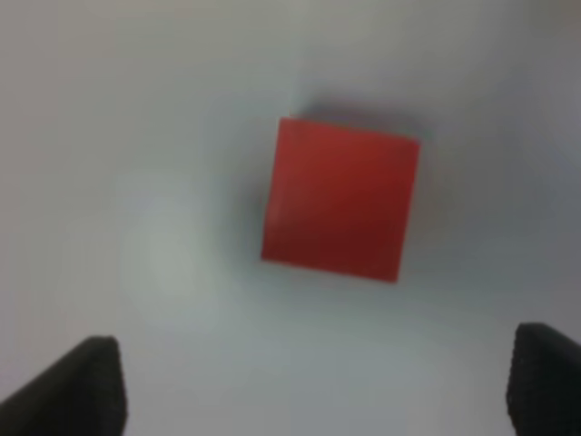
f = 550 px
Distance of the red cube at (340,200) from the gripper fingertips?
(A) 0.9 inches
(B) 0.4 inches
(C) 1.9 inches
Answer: C
